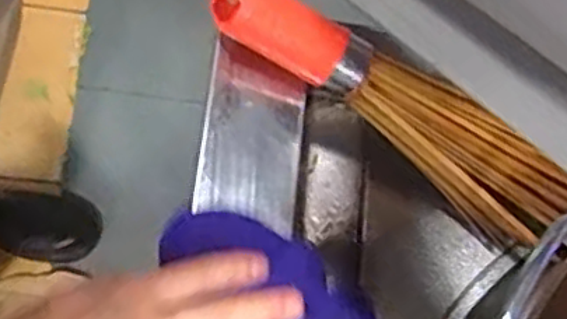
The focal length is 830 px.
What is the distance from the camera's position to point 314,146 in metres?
0.656

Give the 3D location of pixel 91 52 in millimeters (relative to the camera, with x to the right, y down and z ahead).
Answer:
(-338, -188, 1450)

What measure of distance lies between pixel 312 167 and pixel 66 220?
0.790 metres

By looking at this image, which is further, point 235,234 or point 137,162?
point 137,162

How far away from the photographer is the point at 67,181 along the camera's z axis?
53.96 inches

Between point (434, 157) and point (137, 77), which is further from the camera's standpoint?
point (137, 77)

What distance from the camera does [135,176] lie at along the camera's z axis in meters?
1.391

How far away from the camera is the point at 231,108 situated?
22.73 inches

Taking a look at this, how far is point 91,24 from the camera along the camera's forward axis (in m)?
1.468

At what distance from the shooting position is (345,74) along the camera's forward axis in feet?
1.884

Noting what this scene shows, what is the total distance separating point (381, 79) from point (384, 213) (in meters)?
0.125

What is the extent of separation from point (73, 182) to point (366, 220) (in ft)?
2.742

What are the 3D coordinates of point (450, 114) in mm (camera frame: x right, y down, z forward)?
(114, -31, 572)

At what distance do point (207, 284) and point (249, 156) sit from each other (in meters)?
0.100

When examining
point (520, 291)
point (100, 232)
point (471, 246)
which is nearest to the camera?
point (520, 291)

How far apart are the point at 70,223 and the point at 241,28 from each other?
2.810 feet

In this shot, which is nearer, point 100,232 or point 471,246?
point 471,246

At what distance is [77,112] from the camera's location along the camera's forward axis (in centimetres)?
141.3

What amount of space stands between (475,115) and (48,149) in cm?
96.4

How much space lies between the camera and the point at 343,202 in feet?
2.134

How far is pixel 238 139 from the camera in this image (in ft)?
1.874

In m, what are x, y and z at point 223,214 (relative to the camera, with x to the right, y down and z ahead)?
(-0.039, 0.036, 0.539)

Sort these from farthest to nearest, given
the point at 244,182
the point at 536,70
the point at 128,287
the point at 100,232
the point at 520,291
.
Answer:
the point at 100,232 → the point at 244,182 → the point at 128,287 → the point at 520,291 → the point at 536,70
